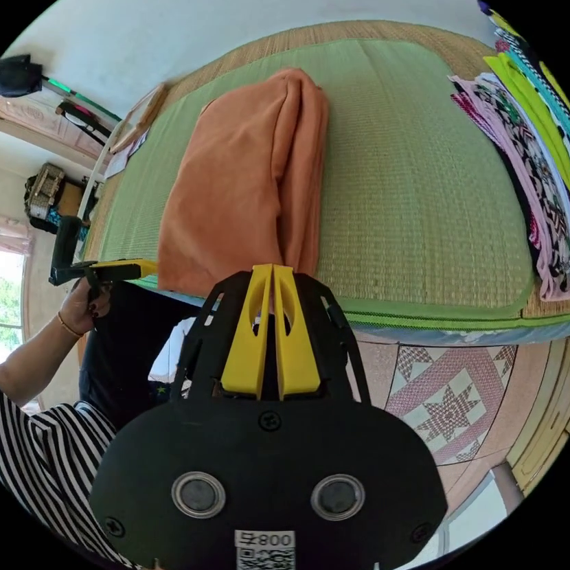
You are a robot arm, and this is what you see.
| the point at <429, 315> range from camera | 17cm |
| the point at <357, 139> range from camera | 22cm |
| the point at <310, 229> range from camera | 21cm |
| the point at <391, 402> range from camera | 61cm |
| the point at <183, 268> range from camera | 26cm |
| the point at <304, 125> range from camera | 20cm |
